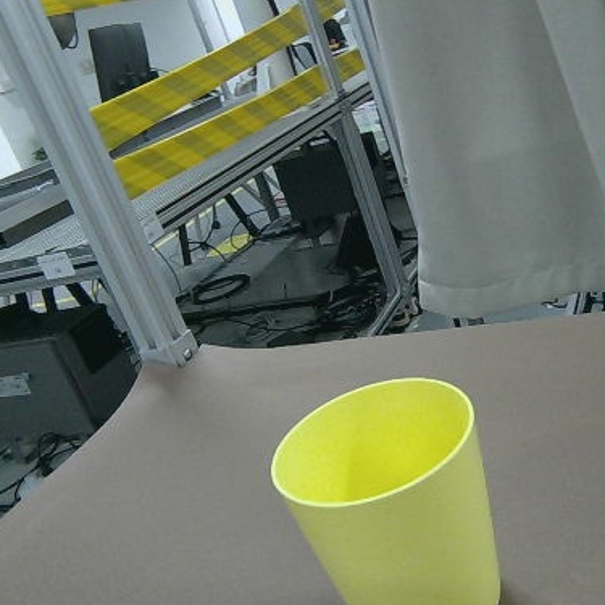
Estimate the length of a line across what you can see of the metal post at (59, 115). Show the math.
Real size ≈ 3.9 cm
Endpoints: (35, 127), (85, 103)
Size in pixels = √((85 - 35)² + (127 - 103)²) = 55 px
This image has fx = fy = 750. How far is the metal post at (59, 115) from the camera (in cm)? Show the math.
Distance = focal length × real size / size in pixels = 750 × 3.9 / 55 = 53.2 cm
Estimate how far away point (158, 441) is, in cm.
52.6
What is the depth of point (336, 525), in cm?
25.8
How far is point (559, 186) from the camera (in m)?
1.083
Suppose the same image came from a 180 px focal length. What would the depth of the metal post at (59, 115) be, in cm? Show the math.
Distance = focal length × real size / size in pixels = 180 × 3.9 / 55 = 12.8 cm
